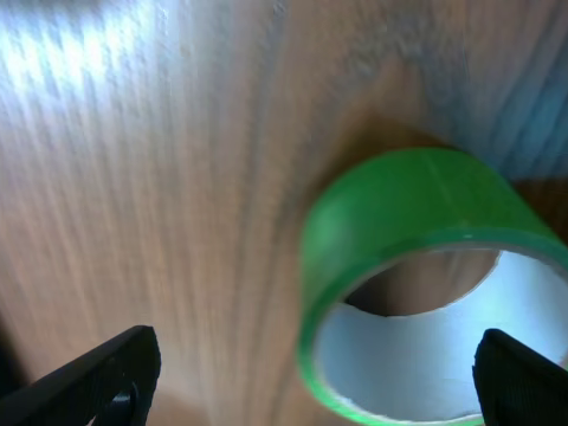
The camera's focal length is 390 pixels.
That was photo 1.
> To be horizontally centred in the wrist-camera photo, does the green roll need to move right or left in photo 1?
left
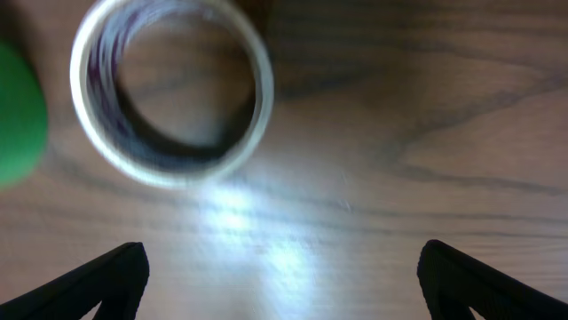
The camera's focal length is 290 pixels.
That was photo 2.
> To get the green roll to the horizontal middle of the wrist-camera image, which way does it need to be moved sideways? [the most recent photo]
right
